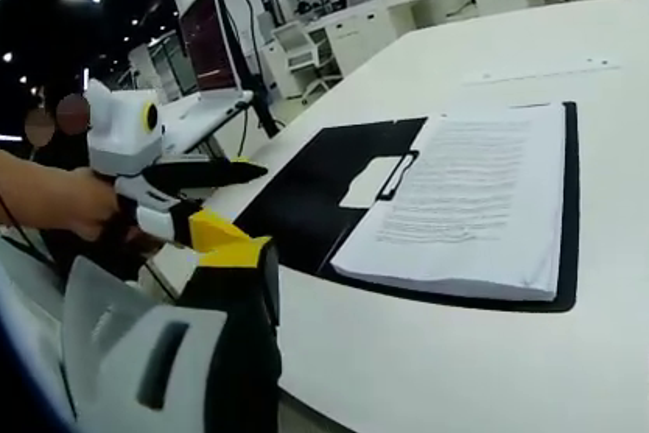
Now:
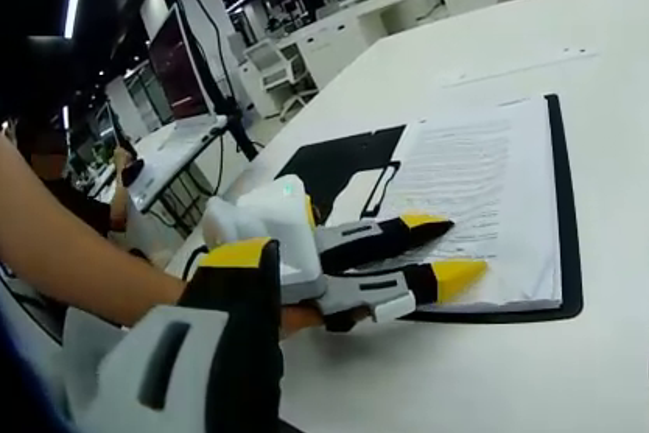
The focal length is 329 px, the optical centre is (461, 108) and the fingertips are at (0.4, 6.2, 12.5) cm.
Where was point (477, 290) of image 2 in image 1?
[479, 277]
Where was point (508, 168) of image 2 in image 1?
[521, 167]
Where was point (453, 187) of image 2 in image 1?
[466, 180]
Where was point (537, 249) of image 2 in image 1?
[539, 244]
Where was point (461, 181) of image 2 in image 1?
[474, 175]
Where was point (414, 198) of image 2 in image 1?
[429, 186]
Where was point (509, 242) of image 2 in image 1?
[515, 234]
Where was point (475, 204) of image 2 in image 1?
[486, 198]
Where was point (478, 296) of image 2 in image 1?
[479, 283]
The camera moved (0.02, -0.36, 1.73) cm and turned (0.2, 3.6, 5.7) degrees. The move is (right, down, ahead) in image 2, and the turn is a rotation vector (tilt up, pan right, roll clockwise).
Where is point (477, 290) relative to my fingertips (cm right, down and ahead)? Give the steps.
Same point in image 1: (479, 277)
Lens distortion: too large to triangulate
Depth by eye ~ 22.2 cm
Right of the camera ~ 1.2 cm
Down from the camera ~ 13.8 cm
Offset = (right, down, depth) - fingertips = (1.2, 13.8, 22.2) - (0.4, 6.2, 12.5) = (0.8, 7.6, 9.7) cm
Would the fingertips close on that exact spot? no
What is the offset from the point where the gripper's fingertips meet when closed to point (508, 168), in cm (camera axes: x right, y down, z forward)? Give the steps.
Same point in image 1: (521, 167)
Lens distortion: small
Without the rotation = (521, 167) rotated by (-0.2, -3.6, -5.7) degrees = (505, 162)
Parallax in y = 162 - 168 = -6 px, too small to triangulate
Depth by eye ~ 33.7 cm
Right of the camera ~ 4.9 cm
Down from the camera ~ 6.3 cm
Offset = (right, down, depth) - fingertips = (4.9, 6.3, 33.7) - (0.4, 6.2, 12.5) = (4.5, 0.1, 21.2) cm
Would the fingertips close on that exact spot? no
